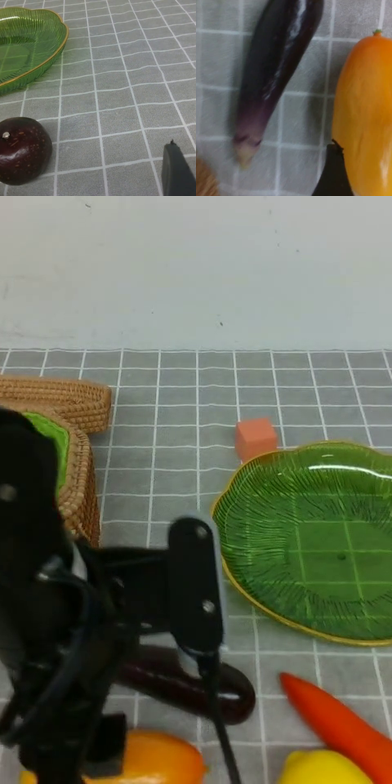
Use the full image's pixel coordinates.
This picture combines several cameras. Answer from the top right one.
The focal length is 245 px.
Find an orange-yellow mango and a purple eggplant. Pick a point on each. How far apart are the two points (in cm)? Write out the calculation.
Orange-yellow mango: pixel (380, 108), depth ≈ 14.6 cm
Purple eggplant: pixel (276, 68), depth ≈ 17.4 cm
Difference across the image ≈ 7.0 cm
Depth difference = 17.4 − 14.6 = 2.8 cm
Straight-line distance = √(difference across the image² + depth difference²) = √(7.0² + 2.8²) = 7.5 cm
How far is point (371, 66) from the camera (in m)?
0.147
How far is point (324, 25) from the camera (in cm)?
19.2
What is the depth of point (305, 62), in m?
0.198
